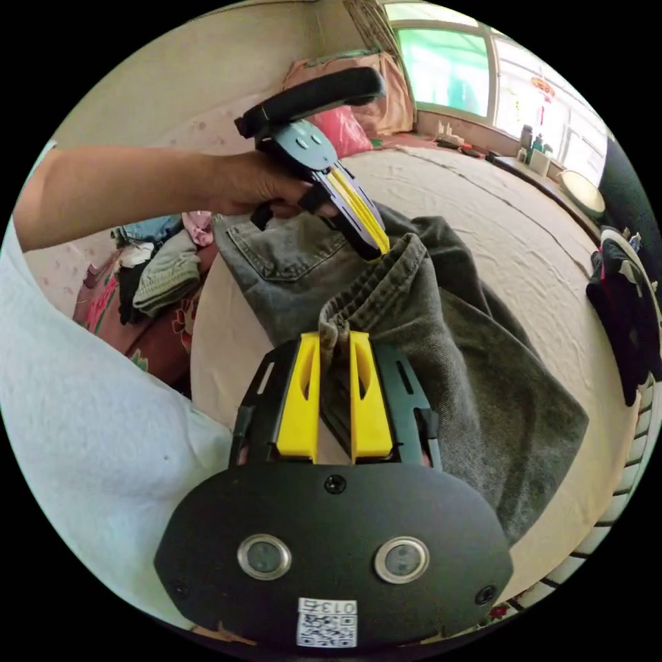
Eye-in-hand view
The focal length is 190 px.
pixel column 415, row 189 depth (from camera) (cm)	31.0
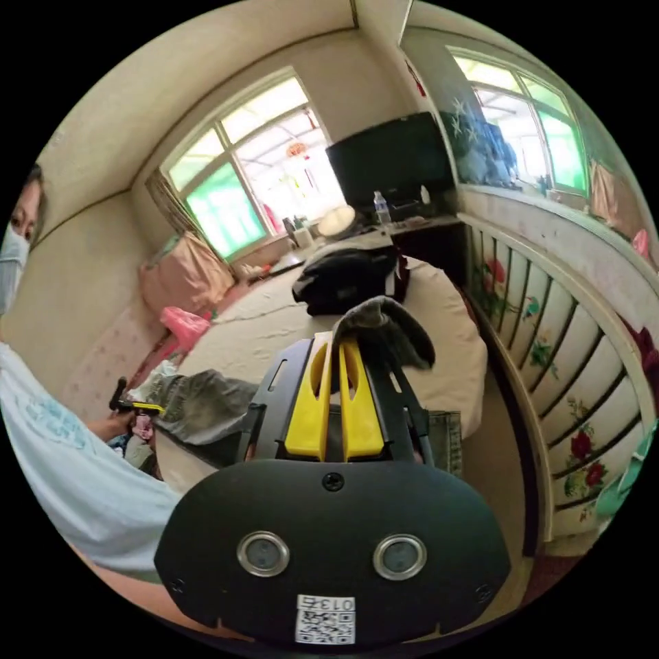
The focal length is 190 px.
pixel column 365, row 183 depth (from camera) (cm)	114.2
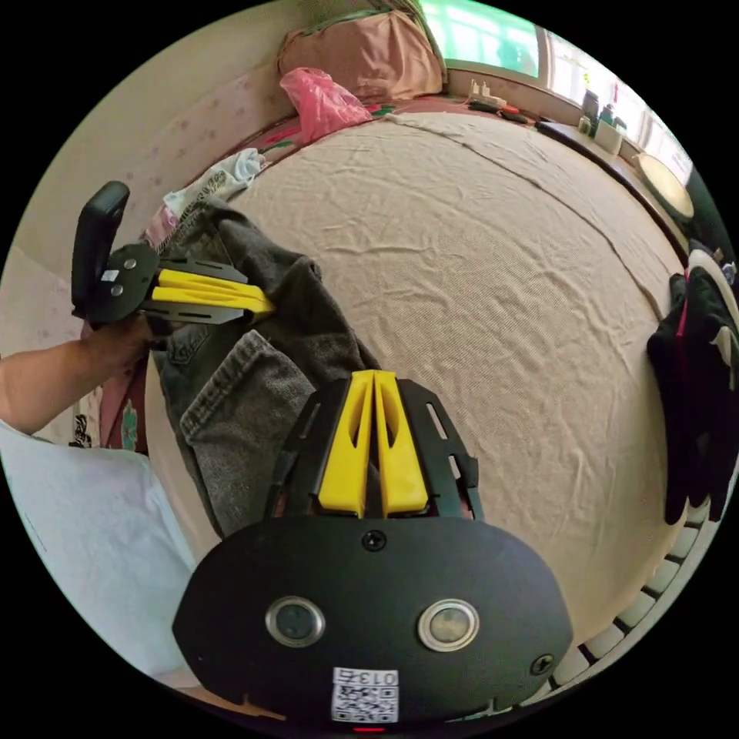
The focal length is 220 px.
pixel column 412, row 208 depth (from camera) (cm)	20.9
